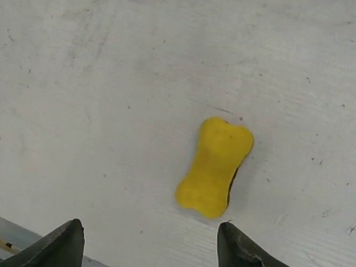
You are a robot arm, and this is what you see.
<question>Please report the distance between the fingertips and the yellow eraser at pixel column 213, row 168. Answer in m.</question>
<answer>About 0.150 m</answer>
